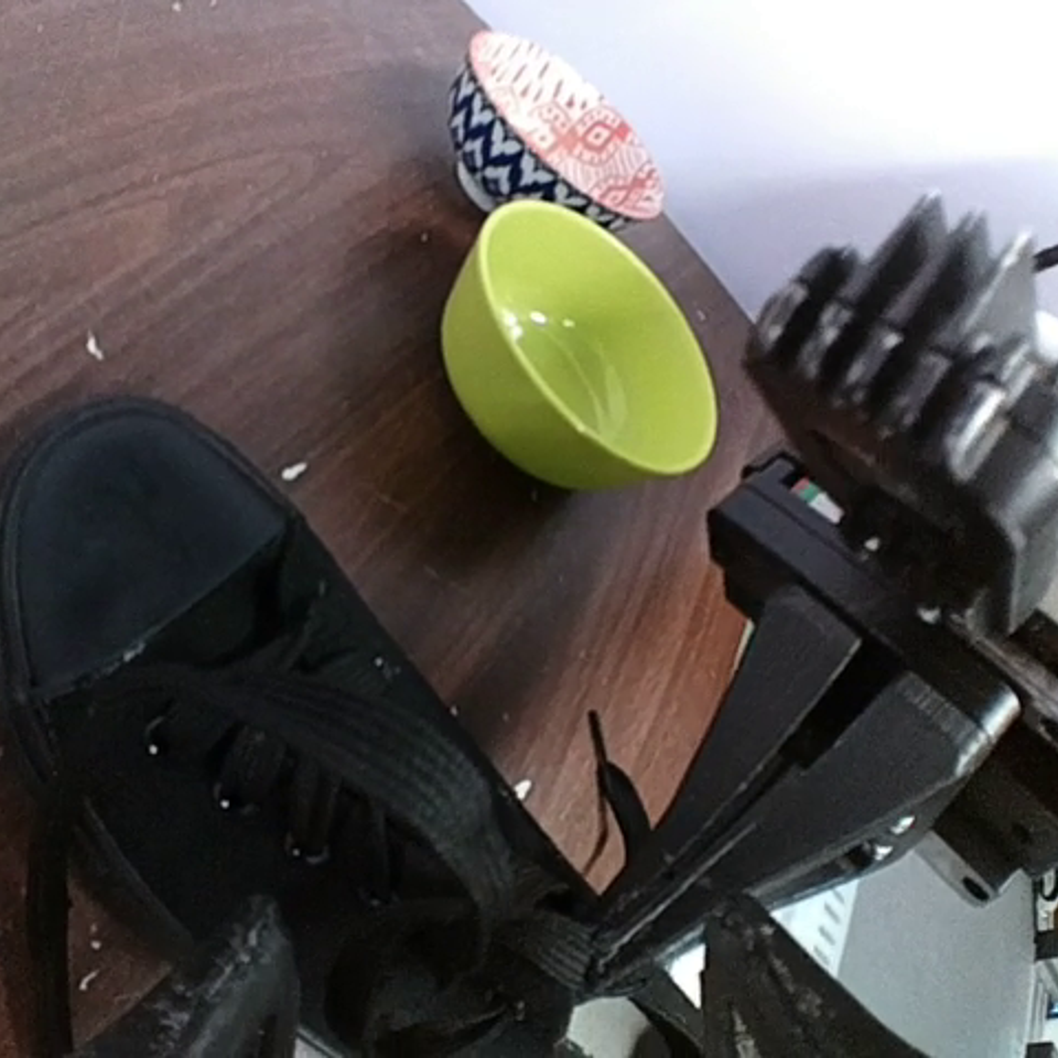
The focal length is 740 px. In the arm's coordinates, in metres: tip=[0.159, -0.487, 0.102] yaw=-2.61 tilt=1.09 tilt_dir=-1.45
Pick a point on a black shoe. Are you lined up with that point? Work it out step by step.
Black shoe: pixel (232, 737)
Spot straight below the gripper: (351, 930)
Error right in the picture ≈ -0.027 m
Error up in the picture ≈ 0.033 m
Picture right, in the arm's axes = (cos(yaw), sin(yaw)) = (cos(-2.61), sin(-2.61)) = (-0.862, -0.507)
Picture up, in the arm's axes = (-sin(yaw), cos(yaw)) = (0.507, -0.862)
Move = error right × picture right + error up × picture up = -0.027 × (-0.862, -0.507) + 0.033 × (0.507, -0.862) = (0.040, -0.015) m
New position = tip + move = (0.159, -0.487) + (0.040, -0.015) = (0.199, -0.502) m
Length of the move = √(0.040² + (-0.015)²) = 0.043 m
Lined up (within 0.02 m)? 0.043 ≥ 0.02, so no
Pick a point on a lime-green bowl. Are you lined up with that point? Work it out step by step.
Lime-green bowl: pixel (574, 358)
Spot straight below the gripper: (351, 930)
Error right in the picture ≈ 0.089 m
Error up in the picture ≈ 0.214 m
Picture right, in the arm's axes = (cos(yaw), sin(yaw)) = (cos(-2.61), sin(-2.61)) = (-0.862, -0.507)
Picture up, in the arm's axes = (-sin(yaw), cos(yaw)) = (0.507, -0.862)
Move = error right × picture right + error up × picture up = 0.089 × (-0.862, -0.507) + 0.214 × (0.507, -0.862) = (0.032, -0.230) m
New position = tip + move = (0.159, -0.487) + (0.032, -0.230) = (0.191, -0.717) m
Length of the move = √(0.032² + (-0.230)²) = 0.232 m
Lined up (within 0.02 m)? 0.232 ≥ 0.02, so no
